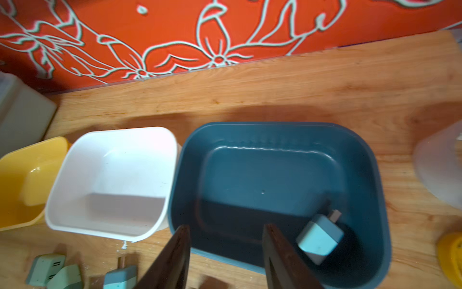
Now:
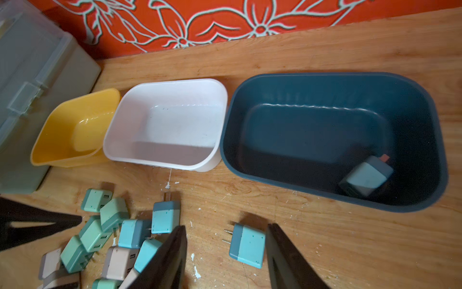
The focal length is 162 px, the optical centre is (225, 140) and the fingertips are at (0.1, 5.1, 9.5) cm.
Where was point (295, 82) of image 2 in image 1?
[246, 130]
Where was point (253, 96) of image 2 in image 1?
[208, 141]
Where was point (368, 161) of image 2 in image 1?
[318, 222]
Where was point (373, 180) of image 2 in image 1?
[324, 245]
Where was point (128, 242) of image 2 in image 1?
out of view
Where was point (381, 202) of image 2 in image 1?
[334, 272]
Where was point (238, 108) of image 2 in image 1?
[191, 157]
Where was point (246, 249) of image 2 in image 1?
out of view
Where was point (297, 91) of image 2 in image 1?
[251, 136]
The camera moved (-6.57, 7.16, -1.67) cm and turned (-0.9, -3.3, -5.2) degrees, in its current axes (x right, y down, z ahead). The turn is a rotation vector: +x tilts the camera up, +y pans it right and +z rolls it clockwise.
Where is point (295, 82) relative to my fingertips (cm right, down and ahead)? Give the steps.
Same point in image 1: (246, 130)
Lens distortion: small, but non-square pixels can throw off triangulation
Estimated depth ≈ 26.0 cm
Right of the camera ≈ 11.2 cm
Down from the camera ≈ -8.7 cm
From the fingertips = (right, down, depth) - fingertips = (11.2, -8.7, 26.0) - (0.1, 5.1, 9.5) = (11.1, -13.8, 16.5) cm
Between the fingers? no
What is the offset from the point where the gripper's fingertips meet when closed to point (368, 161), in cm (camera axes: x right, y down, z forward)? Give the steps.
Same point in image 1: (318, 222)
Lens distortion: small
Without the rotation = (318, 222) rotated by (0.9, 3.3, 5.2) degrees = (322, 230)
Disparity in y = 230 - 161 = 69 px
Pixels from centre = 230 - 140 = 90 px
Depth = (focal length · move down - pixels from centre · move ahead) / disparity = (162 · 7.16 - 90 · (-1.67)) / 69 = (1159.92 - (-150.3)) / 69 = 1310.22 / 69 = 19.0 cm
Right of the camera ≈ 16.7 cm
Down from the camera ≈ 2.3 cm
From the fingertips = (right, down, depth) - fingertips = (16.7, 2.3, 19.0) - (0.1, 5.1, 9.5) = (16.6, -2.8, 9.5) cm
Between the fingers? no
